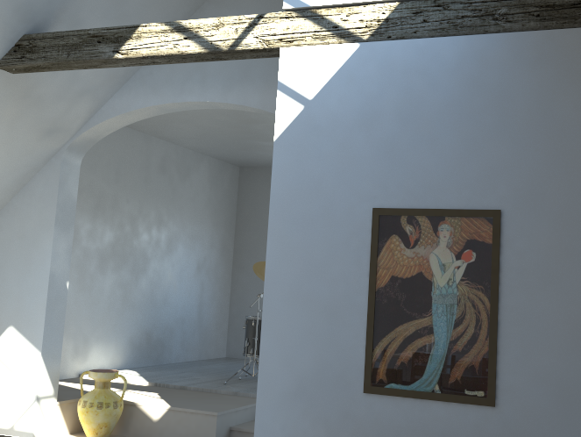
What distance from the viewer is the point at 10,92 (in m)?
6.18

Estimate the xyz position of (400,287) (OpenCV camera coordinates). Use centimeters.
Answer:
(62, 39, 437)

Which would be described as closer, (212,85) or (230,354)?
(212,85)

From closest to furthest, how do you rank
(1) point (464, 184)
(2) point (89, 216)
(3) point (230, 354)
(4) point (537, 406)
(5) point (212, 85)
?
(4) point (537, 406) < (1) point (464, 184) < (5) point (212, 85) < (2) point (89, 216) < (3) point (230, 354)

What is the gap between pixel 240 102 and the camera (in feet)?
21.0

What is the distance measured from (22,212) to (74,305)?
6.32 ft

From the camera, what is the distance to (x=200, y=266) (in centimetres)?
1128

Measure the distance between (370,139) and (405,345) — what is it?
1.20 meters

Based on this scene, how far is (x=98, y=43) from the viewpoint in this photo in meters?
5.48

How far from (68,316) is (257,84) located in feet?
12.8

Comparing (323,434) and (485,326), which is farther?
(323,434)

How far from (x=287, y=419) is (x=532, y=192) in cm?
191

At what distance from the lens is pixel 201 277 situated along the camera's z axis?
1134 centimetres

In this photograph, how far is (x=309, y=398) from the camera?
14.9 feet

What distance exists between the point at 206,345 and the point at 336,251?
286 inches

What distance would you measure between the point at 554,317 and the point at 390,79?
5.37ft

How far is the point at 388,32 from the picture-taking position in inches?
180

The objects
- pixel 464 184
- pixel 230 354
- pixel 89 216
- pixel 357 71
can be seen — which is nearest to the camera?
pixel 464 184

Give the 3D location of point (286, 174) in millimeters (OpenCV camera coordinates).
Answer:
(-20, -271, 4746)

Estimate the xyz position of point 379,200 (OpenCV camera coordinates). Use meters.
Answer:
(0.52, -0.10, 4.48)

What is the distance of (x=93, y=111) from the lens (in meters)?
6.97

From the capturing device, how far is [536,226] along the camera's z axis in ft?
13.4

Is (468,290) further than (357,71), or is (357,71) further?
(357,71)
